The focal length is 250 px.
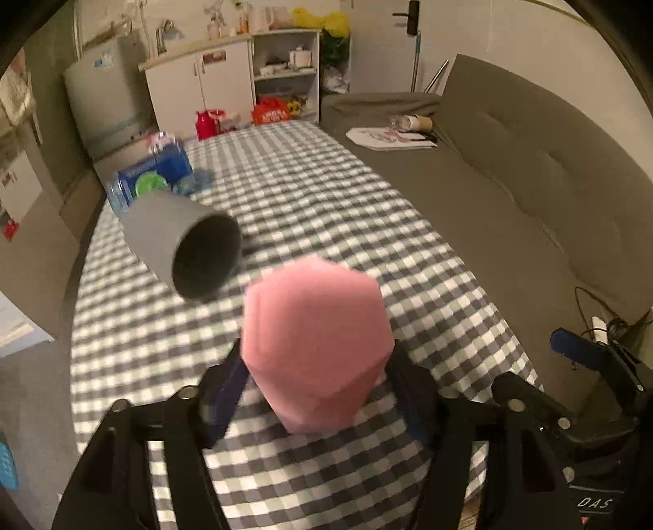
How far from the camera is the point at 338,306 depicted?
88 mm

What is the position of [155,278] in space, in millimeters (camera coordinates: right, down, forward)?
(-154, -1, 204)

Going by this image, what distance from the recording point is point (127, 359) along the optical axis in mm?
156

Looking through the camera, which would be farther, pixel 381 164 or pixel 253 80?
pixel 253 80

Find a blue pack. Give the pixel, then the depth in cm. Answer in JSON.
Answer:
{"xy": [151, 179], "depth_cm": 22.7}

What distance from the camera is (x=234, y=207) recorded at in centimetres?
26.2

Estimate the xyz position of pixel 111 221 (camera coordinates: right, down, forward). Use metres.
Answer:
(-0.293, -0.083, 0.262)

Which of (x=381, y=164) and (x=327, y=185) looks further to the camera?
(x=381, y=164)

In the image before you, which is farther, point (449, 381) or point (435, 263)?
point (435, 263)

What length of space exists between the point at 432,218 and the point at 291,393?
598mm

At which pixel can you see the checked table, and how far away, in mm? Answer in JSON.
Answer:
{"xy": [327, 212], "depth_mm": 251}

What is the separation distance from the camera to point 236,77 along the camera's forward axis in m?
1.20

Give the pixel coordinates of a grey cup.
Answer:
[180,241]

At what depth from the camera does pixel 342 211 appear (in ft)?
0.83

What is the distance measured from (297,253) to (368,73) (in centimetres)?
190.2

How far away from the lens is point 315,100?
5.356 ft

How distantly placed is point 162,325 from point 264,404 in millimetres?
107

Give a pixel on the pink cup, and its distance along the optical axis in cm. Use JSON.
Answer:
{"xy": [314, 347], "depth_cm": 8.1}

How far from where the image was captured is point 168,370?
0.16m

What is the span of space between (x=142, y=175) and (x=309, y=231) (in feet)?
0.69

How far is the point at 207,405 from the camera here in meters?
0.07
